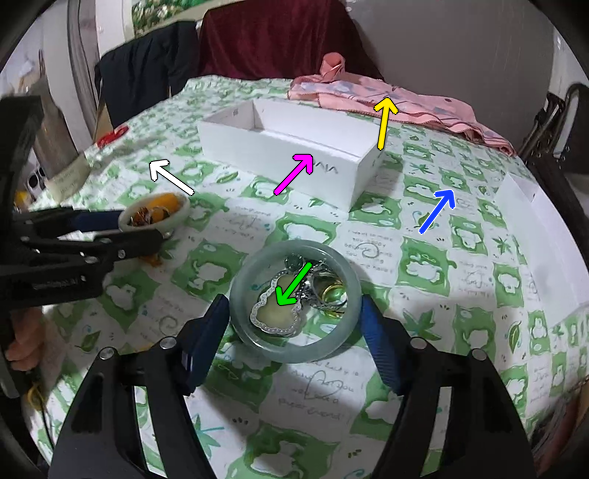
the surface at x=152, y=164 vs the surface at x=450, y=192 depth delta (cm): 3.9
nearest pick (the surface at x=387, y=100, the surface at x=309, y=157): surface at x=309, y=157
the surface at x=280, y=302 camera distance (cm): 12.6
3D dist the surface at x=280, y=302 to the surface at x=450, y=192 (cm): 21.3
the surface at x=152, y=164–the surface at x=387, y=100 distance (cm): 43.6
